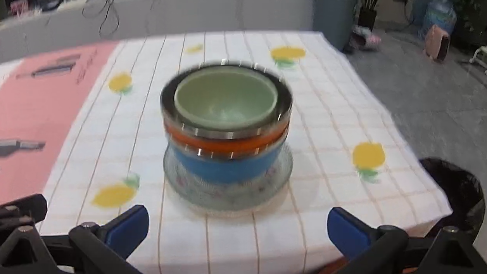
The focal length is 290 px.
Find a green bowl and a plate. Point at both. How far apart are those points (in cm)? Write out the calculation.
Green bowl: at (225, 98), depth ≈ 30.5 cm
Plate: at (234, 200), depth ≈ 30.5 cm
Gap across the image ≈ 10.8 cm
Depth gap = 30.5 − 30.5 = 0.0 cm
Straight-line distance = √(gap across the image² + depth gap²) = √(10.8² + 0.0²) = 10.8 cm
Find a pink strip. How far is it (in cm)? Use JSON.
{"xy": [37, 103], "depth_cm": 47.2}
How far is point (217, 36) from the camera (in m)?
0.70
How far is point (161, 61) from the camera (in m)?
0.59
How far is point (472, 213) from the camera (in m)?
0.52
